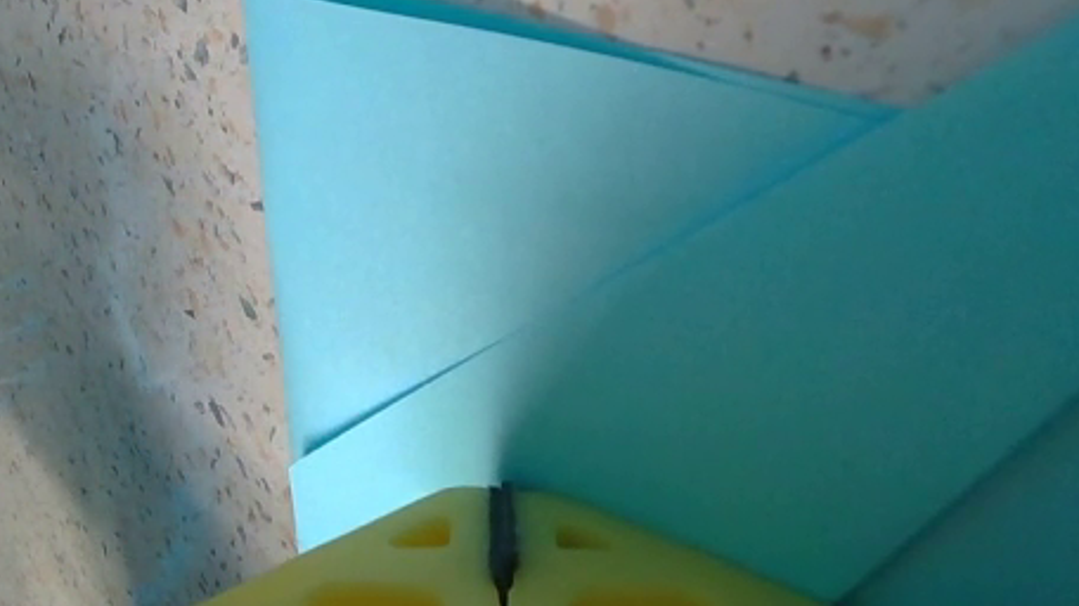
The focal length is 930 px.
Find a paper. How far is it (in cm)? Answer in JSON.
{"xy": [784, 391], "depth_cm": 6.8}
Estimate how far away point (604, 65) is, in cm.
7.1
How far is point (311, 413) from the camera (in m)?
0.120
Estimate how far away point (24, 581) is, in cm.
29.6
